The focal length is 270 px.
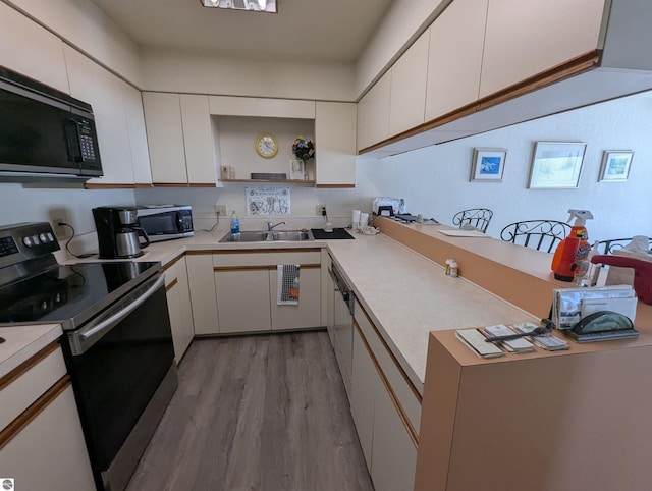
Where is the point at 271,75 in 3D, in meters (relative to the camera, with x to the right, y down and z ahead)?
(-0.46, -1.44, 2.31)

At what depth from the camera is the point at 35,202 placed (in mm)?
1511

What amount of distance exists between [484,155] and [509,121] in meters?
2.16

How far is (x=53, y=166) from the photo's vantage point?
4.09ft

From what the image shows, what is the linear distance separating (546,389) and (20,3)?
2.36 m

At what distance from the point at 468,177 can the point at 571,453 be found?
303 cm

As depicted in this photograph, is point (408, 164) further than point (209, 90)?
Yes

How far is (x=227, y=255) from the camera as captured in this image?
7.34 feet

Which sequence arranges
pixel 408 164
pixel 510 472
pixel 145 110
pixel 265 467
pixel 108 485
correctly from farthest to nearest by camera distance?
pixel 408 164 > pixel 145 110 > pixel 265 467 > pixel 108 485 > pixel 510 472

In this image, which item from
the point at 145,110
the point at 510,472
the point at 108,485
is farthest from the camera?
the point at 145,110

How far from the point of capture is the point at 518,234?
134 inches

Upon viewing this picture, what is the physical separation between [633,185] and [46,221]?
5.92 metres

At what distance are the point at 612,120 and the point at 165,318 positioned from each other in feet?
17.0

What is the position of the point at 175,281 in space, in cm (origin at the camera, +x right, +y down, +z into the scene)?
(-110, 27, 201)

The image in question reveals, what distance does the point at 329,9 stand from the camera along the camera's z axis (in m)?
1.70

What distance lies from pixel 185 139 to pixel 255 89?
73 cm

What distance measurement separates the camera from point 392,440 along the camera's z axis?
36.9 inches

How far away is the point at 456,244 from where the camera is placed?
4.83ft

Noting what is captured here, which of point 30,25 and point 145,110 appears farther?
point 145,110

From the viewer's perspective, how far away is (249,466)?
4.48 feet

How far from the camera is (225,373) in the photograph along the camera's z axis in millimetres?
1997

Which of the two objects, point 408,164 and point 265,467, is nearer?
point 265,467

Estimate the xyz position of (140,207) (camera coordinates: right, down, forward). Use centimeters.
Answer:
(-145, -30, 213)
